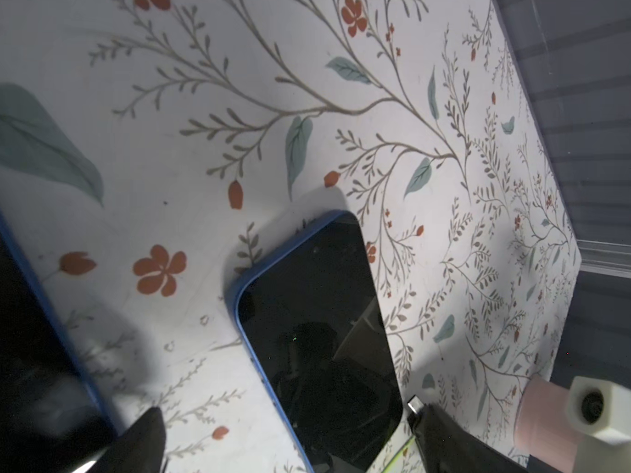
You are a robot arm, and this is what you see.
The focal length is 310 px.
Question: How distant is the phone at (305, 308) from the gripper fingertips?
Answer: Approximately 5 centimeters.

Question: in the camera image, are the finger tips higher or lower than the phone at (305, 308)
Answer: Lower.

